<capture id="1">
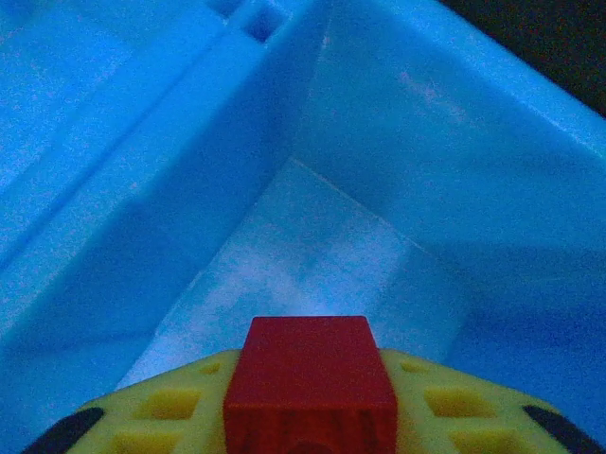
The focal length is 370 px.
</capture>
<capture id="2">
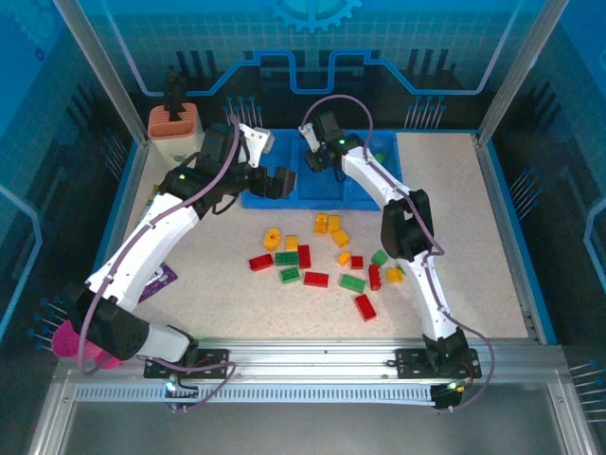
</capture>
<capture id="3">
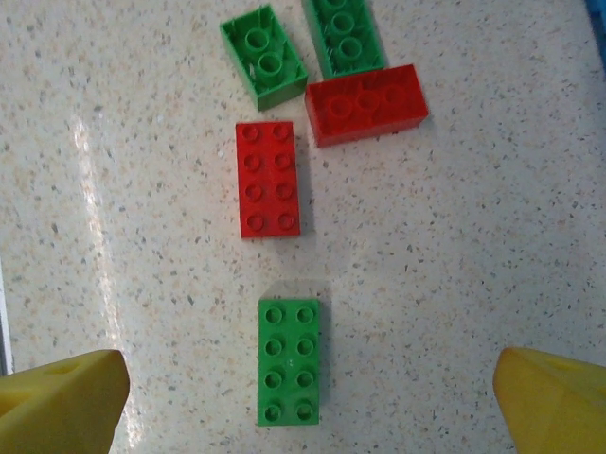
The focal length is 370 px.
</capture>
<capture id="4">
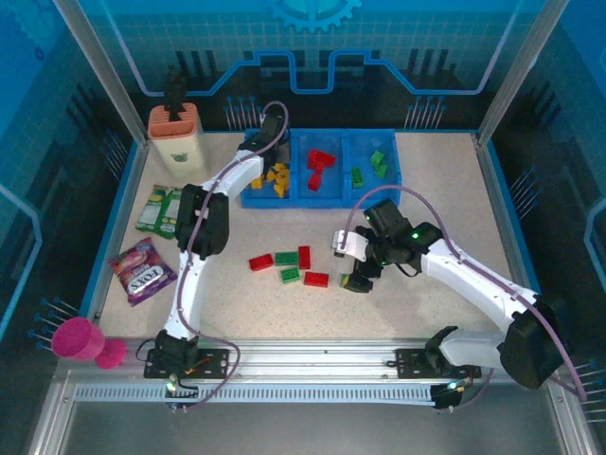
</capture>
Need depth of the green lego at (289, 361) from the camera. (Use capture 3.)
0.190 meters
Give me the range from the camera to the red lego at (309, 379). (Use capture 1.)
0.071 meters
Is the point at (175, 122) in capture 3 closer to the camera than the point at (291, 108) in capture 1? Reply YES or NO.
NO
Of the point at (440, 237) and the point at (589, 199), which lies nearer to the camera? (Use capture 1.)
The point at (589, 199)
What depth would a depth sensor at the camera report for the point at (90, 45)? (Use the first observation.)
0.196 meters
